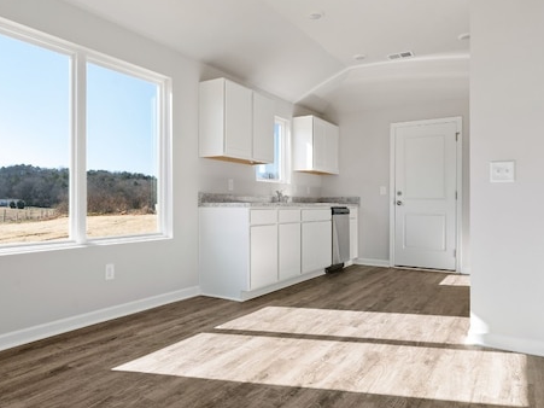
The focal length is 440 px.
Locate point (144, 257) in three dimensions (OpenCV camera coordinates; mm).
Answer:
(-1114, 467, 3735)

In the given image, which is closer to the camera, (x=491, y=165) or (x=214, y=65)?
(x=491, y=165)

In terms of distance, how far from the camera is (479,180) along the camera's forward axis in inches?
116

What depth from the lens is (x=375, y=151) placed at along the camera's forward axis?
664 cm

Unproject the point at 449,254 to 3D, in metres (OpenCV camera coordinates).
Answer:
(2.36, 0.67, 6.04)

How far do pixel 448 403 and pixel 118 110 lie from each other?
124 inches

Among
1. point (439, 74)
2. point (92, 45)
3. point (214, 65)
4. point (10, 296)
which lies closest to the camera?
point (10, 296)

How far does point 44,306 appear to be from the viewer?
2911 millimetres

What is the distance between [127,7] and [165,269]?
2225 mm

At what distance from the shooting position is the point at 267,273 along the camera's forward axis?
438cm

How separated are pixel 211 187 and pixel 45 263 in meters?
2.00

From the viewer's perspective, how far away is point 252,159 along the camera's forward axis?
15.8 feet

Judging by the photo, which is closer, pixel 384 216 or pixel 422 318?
pixel 422 318

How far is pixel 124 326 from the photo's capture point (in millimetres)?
3178

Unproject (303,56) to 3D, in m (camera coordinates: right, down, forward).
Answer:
(0.36, -1.72, 5.14)

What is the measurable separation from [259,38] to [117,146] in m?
1.86

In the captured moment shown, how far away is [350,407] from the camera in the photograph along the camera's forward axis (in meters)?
2.01

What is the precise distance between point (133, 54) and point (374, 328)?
116 inches

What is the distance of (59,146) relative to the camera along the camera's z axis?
10.4 ft

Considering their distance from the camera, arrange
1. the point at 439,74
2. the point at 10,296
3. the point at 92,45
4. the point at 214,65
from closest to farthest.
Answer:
1. the point at 10,296
2. the point at 92,45
3. the point at 214,65
4. the point at 439,74

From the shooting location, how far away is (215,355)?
2.62m

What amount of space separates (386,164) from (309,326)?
3.84 m

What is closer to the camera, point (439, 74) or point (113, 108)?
point (113, 108)
